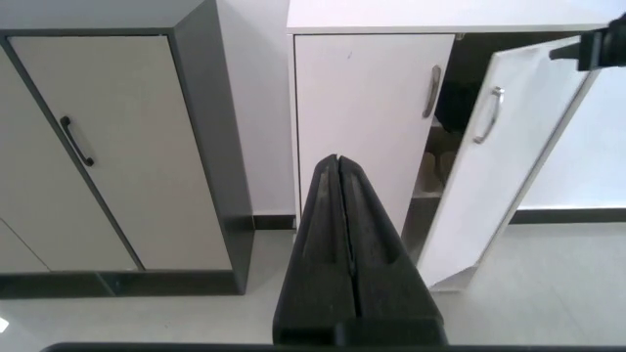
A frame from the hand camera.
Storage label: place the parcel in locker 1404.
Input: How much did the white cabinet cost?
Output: The photo can't show that.
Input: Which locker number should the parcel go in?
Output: Locker 1404.
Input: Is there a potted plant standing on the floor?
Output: No, there is no potted plant on the floor.
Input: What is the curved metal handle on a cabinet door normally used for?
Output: Pulling the door open or closed.
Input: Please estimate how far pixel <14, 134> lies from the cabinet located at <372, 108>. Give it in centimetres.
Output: 66.0
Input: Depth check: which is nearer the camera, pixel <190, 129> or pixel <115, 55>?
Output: pixel <115, 55>
